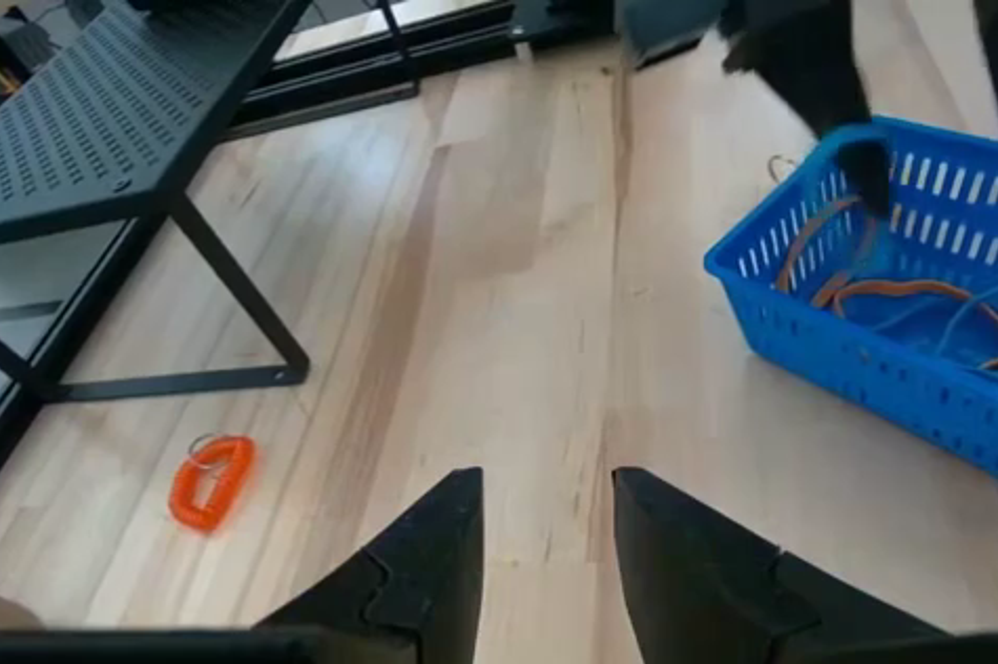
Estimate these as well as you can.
Before approaching the blue tray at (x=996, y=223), the arm must first move 0.200 meters right and 0.023 meters up.
Straight-line range from the fingertips to the orange coil at (x=230, y=452): 0.302 meters.
Looking down the gripper's axis, the fingertips are behind the blue tray by 0.191 meters.
